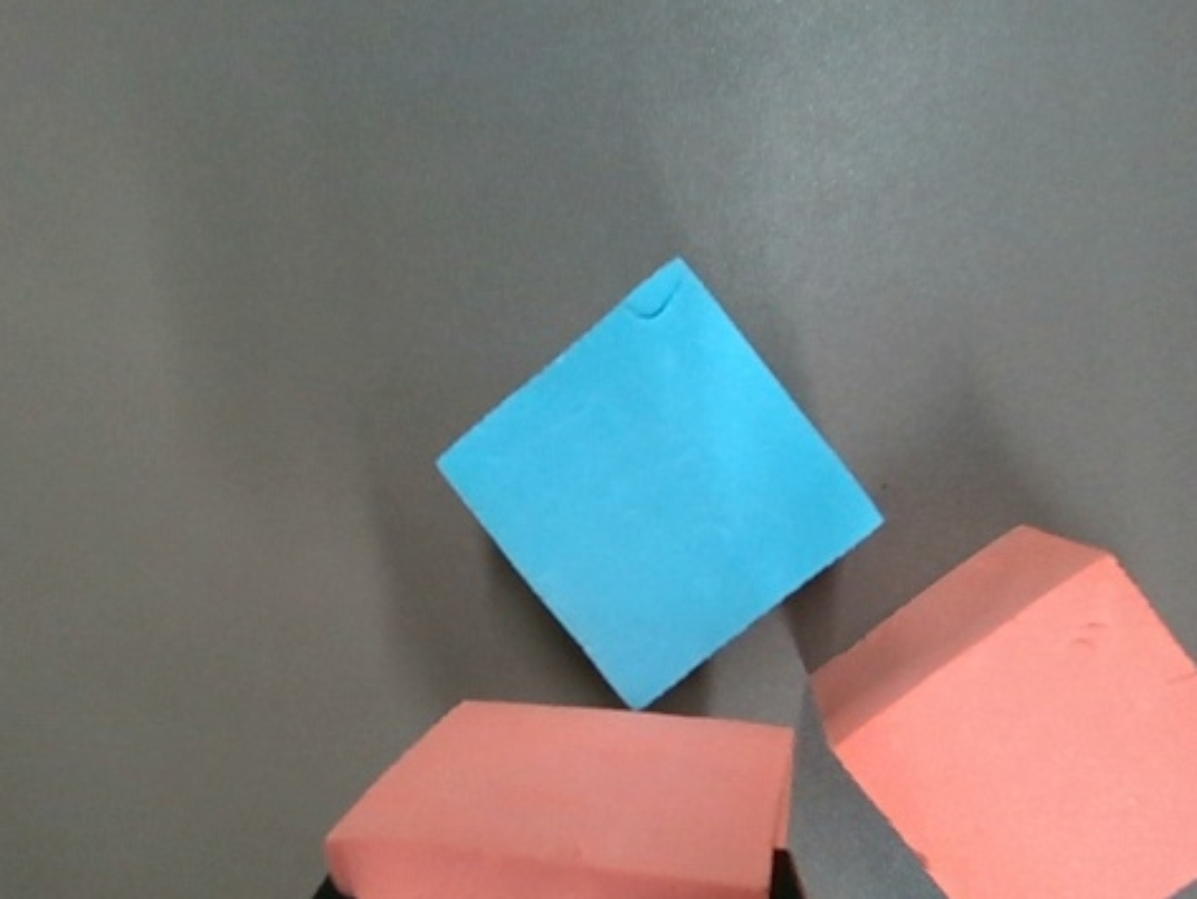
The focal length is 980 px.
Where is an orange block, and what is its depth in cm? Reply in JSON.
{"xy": [1023, 720], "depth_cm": 17.7}
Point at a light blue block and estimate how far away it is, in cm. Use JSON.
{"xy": [654, 482], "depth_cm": 18.0}
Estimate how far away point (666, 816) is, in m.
0.137
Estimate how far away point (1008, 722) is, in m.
0.177
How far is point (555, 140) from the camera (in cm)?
23.4
